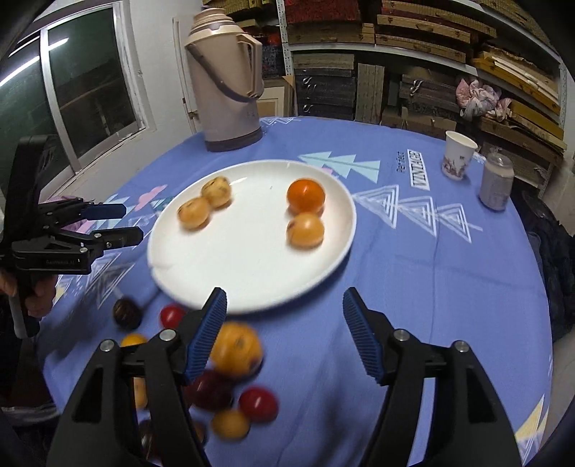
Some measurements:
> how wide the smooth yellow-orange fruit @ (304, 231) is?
Around 4.1 centimeters, I'd say.
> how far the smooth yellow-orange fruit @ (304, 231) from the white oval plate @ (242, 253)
Estimated: 7.6 centimeters.
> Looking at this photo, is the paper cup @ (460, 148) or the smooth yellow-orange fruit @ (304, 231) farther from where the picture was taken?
The paper cup sits farther back.
